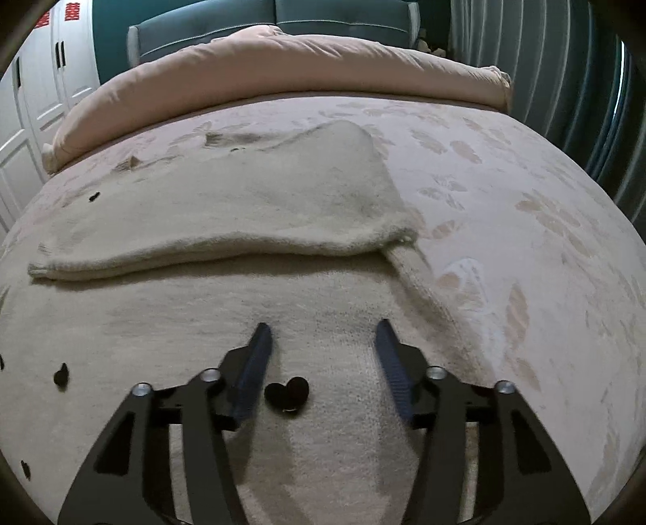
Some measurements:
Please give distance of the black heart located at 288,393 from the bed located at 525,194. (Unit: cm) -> They're about 35.7 cm apart.
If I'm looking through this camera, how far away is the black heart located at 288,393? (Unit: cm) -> Roughly 10.0 cm.
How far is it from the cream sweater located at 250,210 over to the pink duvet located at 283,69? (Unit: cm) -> Best guess: 54.8 cm.
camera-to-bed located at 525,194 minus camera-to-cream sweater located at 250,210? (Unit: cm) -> Roughly 7.2 cm farther from the camera.
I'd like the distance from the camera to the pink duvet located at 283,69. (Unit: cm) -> About 48.1 cm from the camera.
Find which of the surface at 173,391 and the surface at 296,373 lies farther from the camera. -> The surface at 296,373 is farther.
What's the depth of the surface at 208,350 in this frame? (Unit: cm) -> 11.4 cm.
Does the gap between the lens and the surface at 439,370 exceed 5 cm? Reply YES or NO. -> YES.
